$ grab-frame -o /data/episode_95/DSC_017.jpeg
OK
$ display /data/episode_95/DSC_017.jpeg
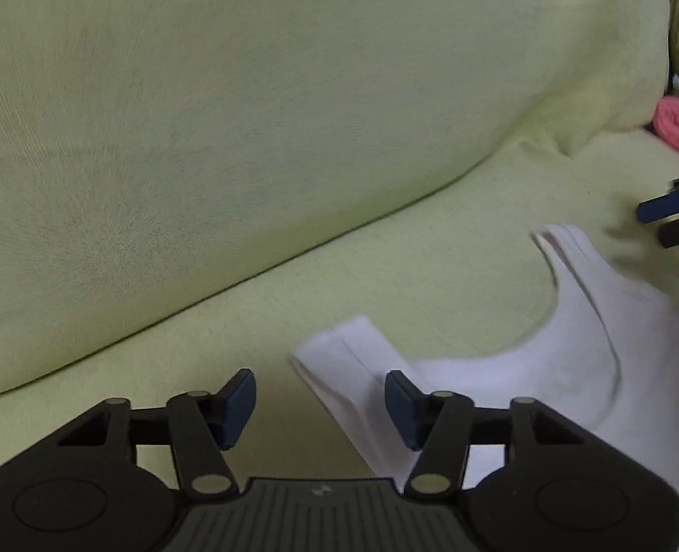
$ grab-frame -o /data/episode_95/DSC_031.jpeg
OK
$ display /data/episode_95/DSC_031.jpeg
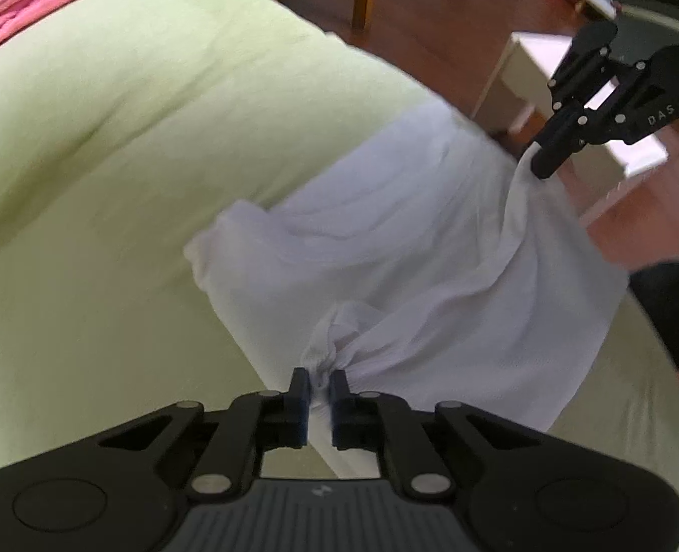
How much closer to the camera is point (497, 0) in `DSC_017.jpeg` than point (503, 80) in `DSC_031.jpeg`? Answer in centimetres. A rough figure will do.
51 centimetres
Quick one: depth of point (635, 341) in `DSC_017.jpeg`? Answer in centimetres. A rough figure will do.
About 24 centimetres
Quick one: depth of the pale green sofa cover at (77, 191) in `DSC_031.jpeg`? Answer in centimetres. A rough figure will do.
About 24 centimetres
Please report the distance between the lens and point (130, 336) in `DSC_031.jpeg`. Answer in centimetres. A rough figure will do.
About 21 centimetres
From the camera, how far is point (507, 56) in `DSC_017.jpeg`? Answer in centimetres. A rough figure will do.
About 23 centimetres
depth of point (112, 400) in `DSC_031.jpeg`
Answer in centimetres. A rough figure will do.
About 20 centimetres
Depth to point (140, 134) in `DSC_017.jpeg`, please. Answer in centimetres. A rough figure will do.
About 13 centimetres
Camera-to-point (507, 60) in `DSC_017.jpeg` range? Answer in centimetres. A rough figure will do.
About 23 centimetres
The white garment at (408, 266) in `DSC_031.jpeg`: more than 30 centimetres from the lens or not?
No
